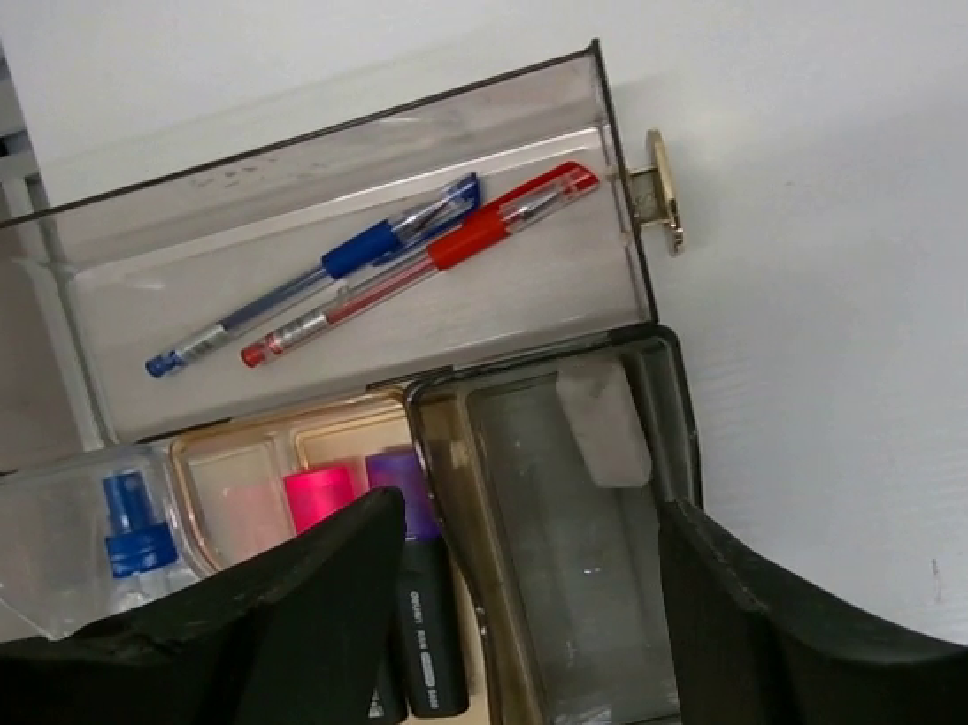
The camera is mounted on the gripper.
What is the current distance between the fingertips and the blue pen at column 423, row 221?
(A) 14.3 cm (B) 22.3 cm (C) 34.9 cm
(A)
Tell me the sideways offset of the red pen at column 565, row 184 relative to the end effector. Use centimetres.
0.8 cm to the right.
Along the gripper's axis, how far is the red pen at column 565, row 184 ahead of the jaws?
(A) 14.1 cm (B) 8.7 cm
(A)
